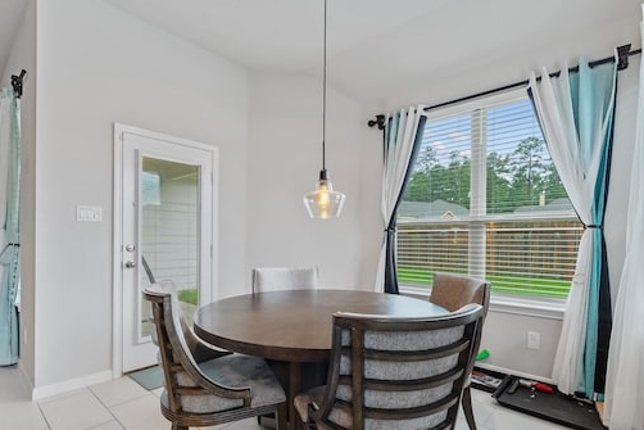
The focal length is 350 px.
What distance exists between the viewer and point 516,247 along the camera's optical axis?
291 cm

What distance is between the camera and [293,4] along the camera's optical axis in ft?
9.07

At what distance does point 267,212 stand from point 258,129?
912 mm

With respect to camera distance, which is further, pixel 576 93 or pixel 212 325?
pixel 576 93

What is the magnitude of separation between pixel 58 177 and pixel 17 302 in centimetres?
138

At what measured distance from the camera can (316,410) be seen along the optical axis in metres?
1.24

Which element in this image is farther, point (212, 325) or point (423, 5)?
point (423, 5)

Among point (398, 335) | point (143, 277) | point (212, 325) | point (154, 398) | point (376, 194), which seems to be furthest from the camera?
point (376, 194)

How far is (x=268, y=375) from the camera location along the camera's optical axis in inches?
64.6

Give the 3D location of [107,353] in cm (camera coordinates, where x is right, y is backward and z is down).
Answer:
(-169, -267, 110)

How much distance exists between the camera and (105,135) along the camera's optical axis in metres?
2.77

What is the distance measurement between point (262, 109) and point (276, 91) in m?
0.25

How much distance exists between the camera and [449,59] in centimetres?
319

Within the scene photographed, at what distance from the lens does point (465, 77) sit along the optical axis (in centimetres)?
329

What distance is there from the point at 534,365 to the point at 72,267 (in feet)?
11.9

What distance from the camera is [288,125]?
3.85m

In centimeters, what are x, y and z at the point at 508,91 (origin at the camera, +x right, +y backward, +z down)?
(158, -298, -103)

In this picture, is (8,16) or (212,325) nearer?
(212,325)

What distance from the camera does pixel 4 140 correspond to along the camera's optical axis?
300 cm

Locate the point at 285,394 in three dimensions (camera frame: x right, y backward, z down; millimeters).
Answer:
(-168, -1550, 837)

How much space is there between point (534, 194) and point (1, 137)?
4.50 m

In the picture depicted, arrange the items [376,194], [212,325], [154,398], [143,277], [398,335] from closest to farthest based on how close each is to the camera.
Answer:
[398,335] → [212,325] → [154,398] → [143,277] → [376,194]

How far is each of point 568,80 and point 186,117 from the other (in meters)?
3.18
